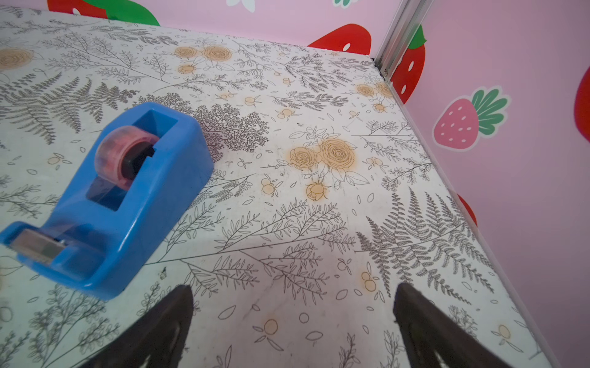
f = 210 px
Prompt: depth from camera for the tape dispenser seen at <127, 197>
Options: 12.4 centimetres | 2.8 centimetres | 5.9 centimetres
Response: 12.4 centimetres

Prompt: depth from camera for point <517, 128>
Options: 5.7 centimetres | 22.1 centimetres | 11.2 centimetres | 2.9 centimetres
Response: 22.1 centimetres

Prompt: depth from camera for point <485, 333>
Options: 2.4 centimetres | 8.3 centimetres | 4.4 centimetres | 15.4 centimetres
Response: 15.4 centimetres

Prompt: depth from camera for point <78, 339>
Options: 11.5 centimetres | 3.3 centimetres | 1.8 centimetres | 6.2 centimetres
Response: 11.5 centimetres

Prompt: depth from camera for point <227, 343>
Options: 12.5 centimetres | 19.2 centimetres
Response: 12.5 centimetres

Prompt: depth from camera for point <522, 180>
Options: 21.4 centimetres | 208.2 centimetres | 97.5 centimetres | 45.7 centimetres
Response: 21.4 centimetres

